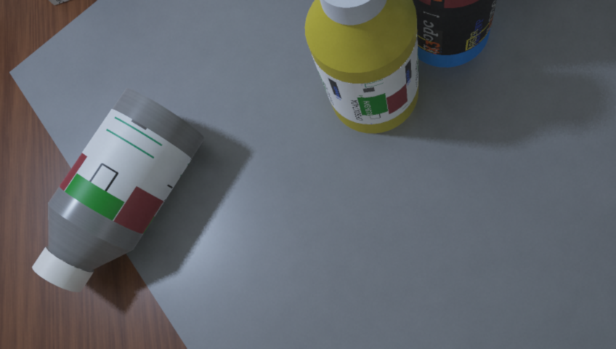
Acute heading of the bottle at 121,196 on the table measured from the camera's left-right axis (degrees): 59
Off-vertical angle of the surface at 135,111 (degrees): 87
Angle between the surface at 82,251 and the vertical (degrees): 37
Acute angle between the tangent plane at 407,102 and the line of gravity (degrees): 0
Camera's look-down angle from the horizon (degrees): 69
